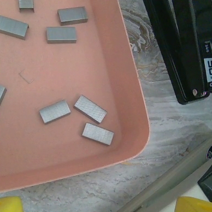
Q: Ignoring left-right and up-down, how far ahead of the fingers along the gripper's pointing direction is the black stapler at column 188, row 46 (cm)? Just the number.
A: 12
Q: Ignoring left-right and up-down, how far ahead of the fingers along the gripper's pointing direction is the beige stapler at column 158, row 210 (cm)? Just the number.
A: 5
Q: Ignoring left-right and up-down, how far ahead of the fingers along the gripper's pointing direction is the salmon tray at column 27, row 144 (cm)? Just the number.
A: 8
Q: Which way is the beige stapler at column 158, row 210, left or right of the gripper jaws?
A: right
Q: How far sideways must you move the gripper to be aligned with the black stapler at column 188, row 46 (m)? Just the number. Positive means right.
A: 0.08
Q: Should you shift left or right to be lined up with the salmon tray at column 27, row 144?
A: left
